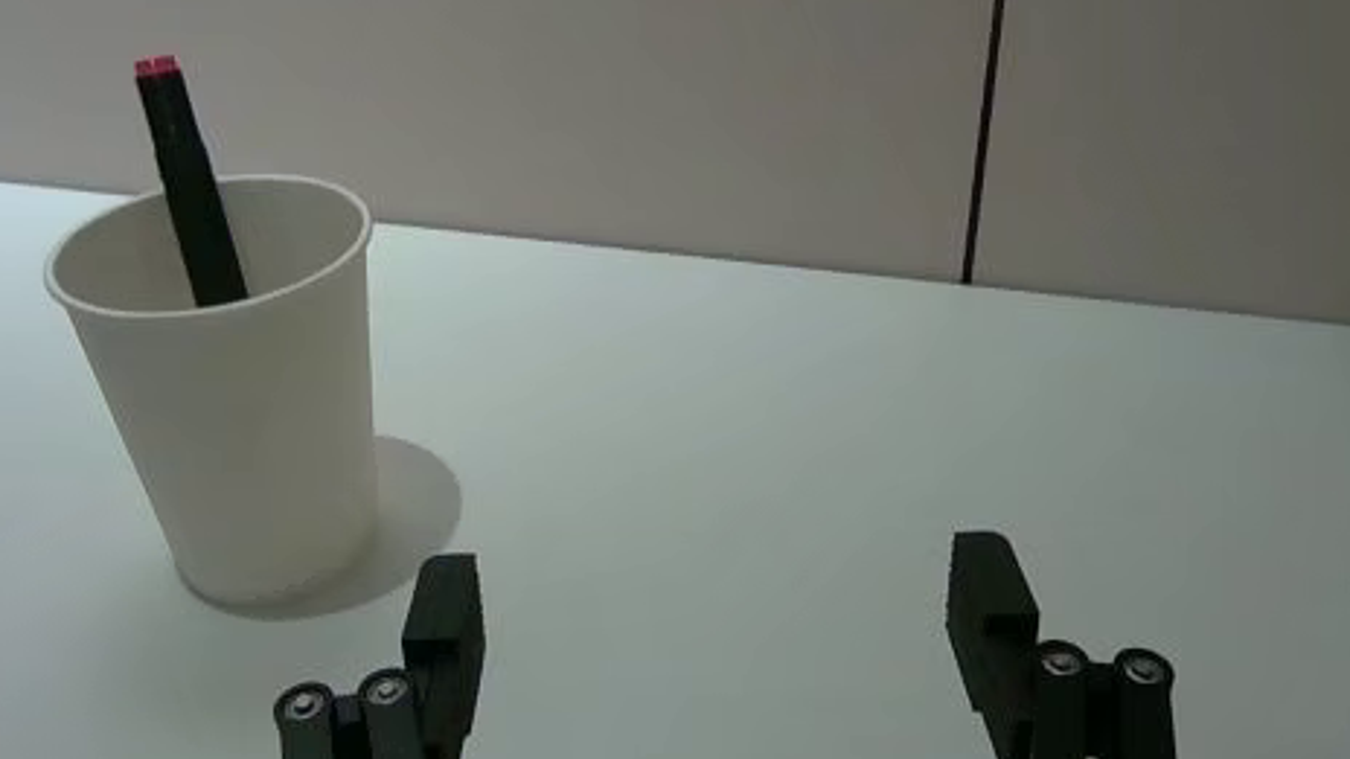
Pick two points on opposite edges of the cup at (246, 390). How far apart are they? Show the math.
Physical span: about 7.3 cm
Edge pixels: (101, 393), (369, 389)
Span in pixels = sqrt((369 - 101)^2 + (393 - 389)^2) = 268 px
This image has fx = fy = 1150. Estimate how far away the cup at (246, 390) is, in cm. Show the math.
Distance from the camera = focal length * physical span / span in pixels = 1150 * 7.3 / 268 = 31.3 cm
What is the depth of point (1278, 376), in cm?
45.6
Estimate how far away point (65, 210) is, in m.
0.610
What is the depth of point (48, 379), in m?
0.473
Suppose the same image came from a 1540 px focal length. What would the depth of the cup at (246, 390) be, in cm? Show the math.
Distance from the camera = focal length * physical span / span in pixels = 1540 * 7.3 / 268 = 41.9 cm
